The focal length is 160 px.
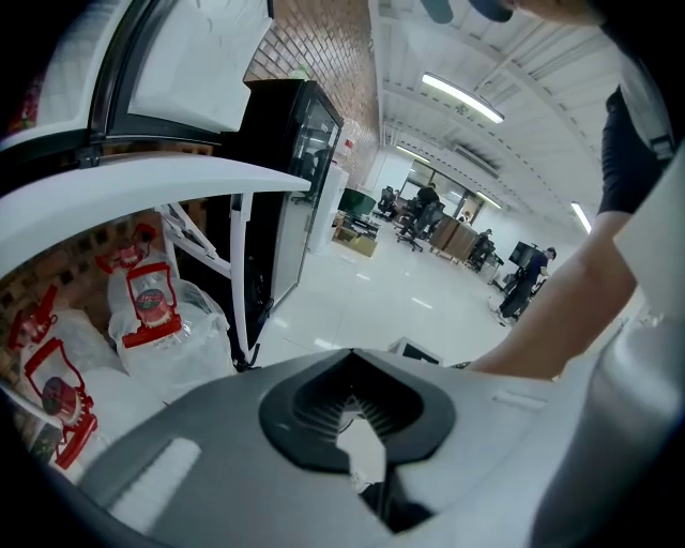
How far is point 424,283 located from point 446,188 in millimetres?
3793

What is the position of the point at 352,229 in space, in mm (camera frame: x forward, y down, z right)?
(1993, -525, 75)

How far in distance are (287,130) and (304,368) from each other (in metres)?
0.60

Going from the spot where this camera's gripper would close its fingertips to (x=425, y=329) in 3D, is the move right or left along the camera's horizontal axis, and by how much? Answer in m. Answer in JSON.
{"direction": "right", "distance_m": 0.691}

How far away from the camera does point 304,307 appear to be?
3.265 feet

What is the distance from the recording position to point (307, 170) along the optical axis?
0.57 meters

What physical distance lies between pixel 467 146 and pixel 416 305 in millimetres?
4130

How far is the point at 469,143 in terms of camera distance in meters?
2.59

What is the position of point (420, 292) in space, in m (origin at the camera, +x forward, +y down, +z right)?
(1.826, 0.260, 0.879)

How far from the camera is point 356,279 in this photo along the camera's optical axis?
1.53 metres

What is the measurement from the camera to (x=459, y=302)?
2.06 metres

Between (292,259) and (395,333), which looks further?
(395,333)

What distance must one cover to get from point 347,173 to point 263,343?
1.54 meters

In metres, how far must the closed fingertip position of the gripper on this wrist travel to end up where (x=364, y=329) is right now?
1.01

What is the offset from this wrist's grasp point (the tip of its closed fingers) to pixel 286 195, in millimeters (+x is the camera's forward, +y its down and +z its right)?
(404, -318, -219)

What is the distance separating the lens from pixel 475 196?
3.92 meters

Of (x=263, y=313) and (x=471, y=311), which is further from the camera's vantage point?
(x=471, y=311)

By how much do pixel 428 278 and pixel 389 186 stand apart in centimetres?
328.0

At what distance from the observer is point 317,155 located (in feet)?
1.90

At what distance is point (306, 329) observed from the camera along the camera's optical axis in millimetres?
873

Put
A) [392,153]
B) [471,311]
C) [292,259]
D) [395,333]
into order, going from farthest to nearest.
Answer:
1. [392,153]
2. [471,311]
3. [395,333]
4. [292,259]

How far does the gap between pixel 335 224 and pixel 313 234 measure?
56.2 centimetres

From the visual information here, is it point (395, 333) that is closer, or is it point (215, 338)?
point (215, 338)

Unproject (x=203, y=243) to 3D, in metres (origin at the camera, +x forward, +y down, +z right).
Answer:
(0.295, -0.063, -0.325)

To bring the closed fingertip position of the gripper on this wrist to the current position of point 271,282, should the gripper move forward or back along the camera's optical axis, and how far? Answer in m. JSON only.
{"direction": "forward", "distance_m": 0.568}

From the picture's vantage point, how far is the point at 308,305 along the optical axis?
1.03m

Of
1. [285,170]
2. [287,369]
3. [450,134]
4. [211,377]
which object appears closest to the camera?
[287,369]
